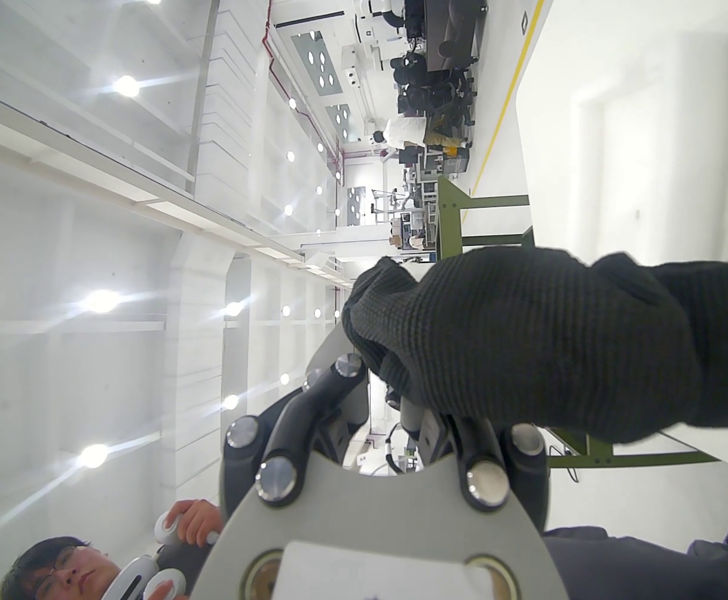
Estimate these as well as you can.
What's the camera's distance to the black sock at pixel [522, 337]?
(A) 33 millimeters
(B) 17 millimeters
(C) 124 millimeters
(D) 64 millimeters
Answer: D
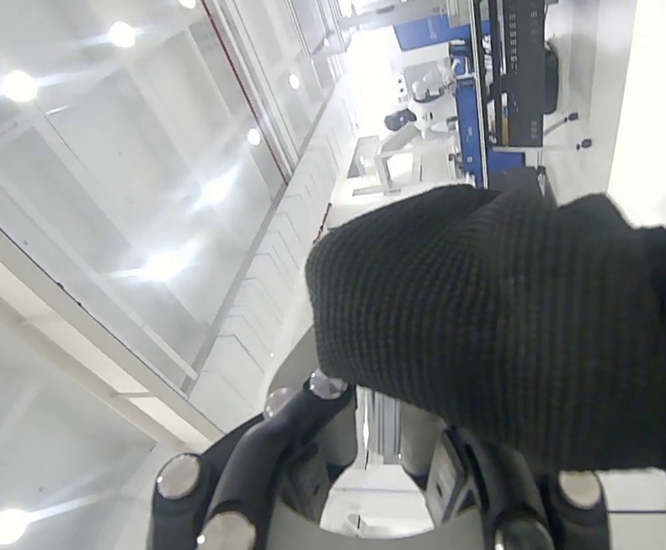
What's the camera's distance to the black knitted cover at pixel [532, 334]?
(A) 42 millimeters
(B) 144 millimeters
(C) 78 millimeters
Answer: C
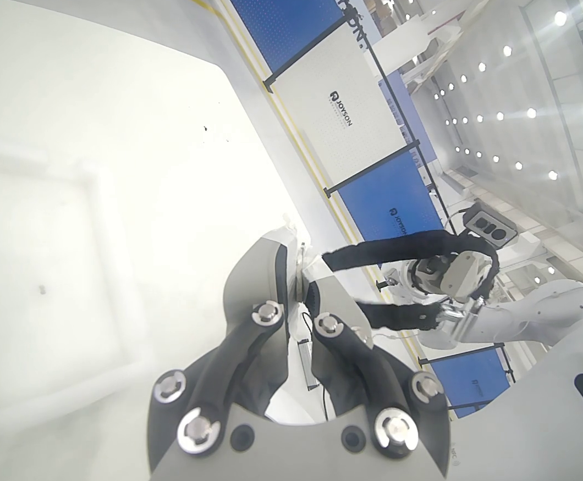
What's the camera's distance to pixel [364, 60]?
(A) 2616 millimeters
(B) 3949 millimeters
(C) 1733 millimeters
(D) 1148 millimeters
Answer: A
